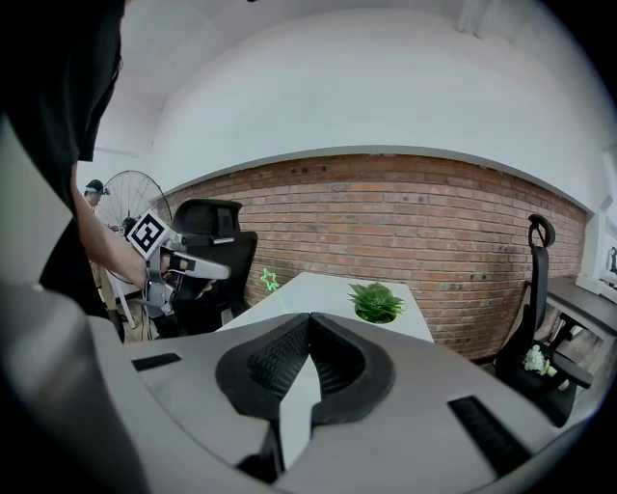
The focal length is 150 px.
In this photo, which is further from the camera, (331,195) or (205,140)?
(205,140)

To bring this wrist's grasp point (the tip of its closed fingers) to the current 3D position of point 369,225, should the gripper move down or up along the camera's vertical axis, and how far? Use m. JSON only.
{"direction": "up", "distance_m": 0.154}

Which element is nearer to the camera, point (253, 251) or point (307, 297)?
point (307, 297)

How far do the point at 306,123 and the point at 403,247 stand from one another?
33.44 inches

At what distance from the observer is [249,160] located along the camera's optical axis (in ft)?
2.587

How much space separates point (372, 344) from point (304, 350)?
5.5 centimetres

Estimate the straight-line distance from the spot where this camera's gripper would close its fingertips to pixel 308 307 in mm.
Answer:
463

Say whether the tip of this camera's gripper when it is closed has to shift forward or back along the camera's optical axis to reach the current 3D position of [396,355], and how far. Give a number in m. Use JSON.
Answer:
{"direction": "back", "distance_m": 0.055}

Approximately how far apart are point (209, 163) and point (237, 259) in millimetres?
835

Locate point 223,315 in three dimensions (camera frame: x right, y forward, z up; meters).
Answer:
(-0.420, 0.610, -0.353)

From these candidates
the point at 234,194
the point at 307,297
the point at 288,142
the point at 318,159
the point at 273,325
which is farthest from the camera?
the point at 234,194

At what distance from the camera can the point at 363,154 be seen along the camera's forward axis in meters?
0.708

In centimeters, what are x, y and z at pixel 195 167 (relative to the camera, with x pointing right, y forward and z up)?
(-97.7, 97.7, 65.6)

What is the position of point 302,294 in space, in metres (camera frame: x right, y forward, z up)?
(-0.030, 0.624, -0.226)

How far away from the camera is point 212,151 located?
88.5cm

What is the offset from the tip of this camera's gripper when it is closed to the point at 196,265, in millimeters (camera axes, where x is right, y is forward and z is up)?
(-183, 101, 16)

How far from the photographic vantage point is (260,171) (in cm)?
92.9

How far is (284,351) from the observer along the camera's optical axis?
7.4 centimetres

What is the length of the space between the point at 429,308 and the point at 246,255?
1.105 metres

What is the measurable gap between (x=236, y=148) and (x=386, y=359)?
114.5 cm

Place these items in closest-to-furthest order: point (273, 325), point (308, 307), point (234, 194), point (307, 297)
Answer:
point (273, 325), point (308, 307), point (307, 297), point (234, 194)

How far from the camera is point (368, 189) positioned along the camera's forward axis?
73.1cm

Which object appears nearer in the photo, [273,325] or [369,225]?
[273,325]

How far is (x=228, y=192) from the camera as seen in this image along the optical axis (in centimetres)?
104.4

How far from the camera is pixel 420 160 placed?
1.998 feet

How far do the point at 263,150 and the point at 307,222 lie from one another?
50.0cm

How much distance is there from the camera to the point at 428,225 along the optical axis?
25.54 inches
